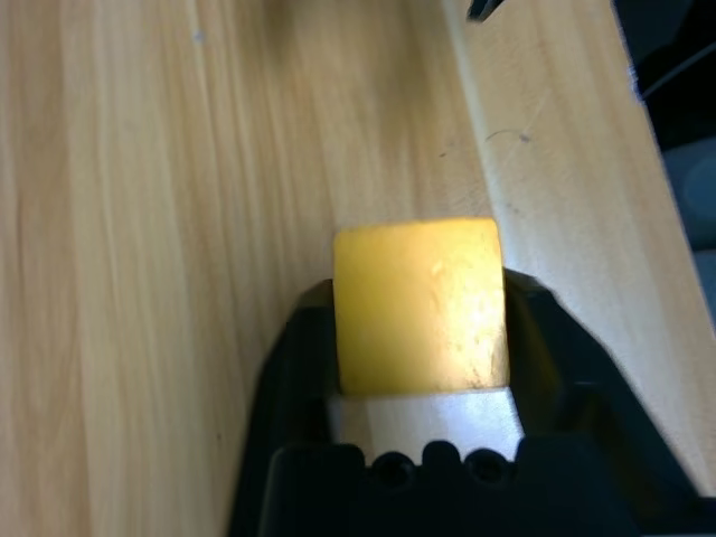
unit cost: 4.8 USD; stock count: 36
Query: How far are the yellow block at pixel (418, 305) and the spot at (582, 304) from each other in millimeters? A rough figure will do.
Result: 150
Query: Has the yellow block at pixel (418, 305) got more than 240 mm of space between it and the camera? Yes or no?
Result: No.
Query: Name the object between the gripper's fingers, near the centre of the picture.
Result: A yellow block
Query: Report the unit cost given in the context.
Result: 4.8 USD
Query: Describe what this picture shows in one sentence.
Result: A black gripper holds a yellow block between its fingers above a light wooden surface.
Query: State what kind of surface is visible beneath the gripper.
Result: A light wooden tabletop
